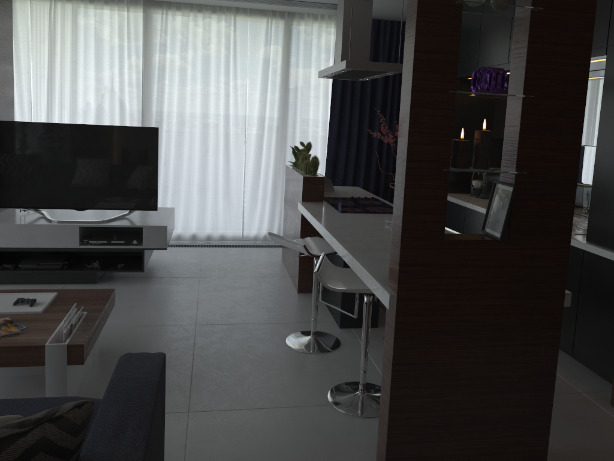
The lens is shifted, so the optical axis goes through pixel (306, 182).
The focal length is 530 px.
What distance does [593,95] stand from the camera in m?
3.85

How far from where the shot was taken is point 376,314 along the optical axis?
12.1 ft

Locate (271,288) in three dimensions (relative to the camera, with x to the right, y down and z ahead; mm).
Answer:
(-293, 880, 4431)

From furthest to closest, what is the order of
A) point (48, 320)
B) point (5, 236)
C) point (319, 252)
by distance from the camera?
1. point (5, 236)
2. point (319, 252)
3. point (48, 320)

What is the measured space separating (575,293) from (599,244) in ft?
1.25

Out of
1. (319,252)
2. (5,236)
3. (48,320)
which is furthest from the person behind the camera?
(5,236)

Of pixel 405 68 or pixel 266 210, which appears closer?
pixel 405 68

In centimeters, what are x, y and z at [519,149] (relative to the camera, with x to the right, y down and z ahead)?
(83, -13, 206)

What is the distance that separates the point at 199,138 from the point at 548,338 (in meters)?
4.35

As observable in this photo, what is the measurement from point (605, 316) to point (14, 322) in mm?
3185

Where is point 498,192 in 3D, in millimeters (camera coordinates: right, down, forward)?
(785, 40, 2171)

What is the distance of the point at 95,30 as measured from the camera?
17.9 ft

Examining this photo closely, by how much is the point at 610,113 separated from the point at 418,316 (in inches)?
73.3

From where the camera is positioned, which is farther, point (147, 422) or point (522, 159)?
point (522, 159)

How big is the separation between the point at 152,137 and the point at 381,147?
2754 mm

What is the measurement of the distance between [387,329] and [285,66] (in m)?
4.14

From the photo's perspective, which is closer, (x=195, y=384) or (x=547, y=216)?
(x=547, y=216)

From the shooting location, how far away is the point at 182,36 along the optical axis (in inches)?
219

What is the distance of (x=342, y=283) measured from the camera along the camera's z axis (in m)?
2.58

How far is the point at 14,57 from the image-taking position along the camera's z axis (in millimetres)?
5355

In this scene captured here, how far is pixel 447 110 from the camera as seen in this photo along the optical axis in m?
1.99

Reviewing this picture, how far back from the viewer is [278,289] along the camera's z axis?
14.5ft

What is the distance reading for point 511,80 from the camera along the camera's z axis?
6.94 ft
